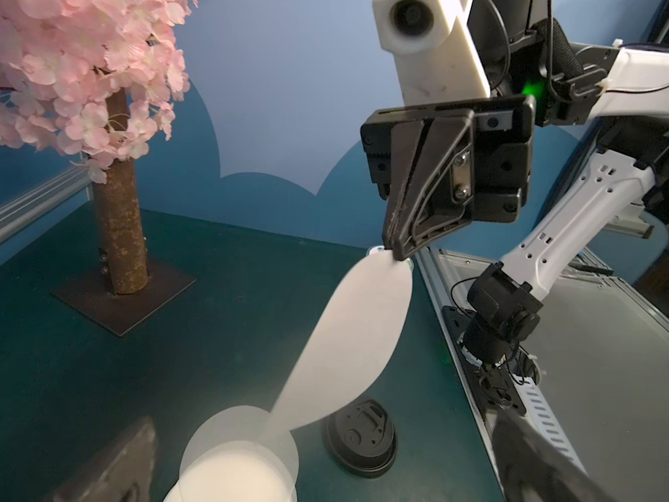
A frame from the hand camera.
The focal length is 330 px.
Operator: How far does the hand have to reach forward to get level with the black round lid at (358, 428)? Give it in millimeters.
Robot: 183 mm
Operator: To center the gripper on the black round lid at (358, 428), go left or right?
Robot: right
